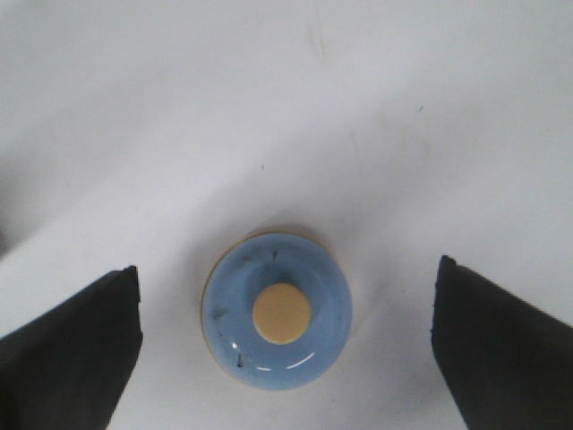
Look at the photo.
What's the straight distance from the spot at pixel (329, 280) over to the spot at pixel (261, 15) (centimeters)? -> 13.3 centimeters
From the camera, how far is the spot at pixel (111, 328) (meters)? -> 0.091 meters
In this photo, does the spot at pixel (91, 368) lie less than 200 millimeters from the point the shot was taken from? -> yes
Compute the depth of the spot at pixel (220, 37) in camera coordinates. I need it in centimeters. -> 21.2 centimeters
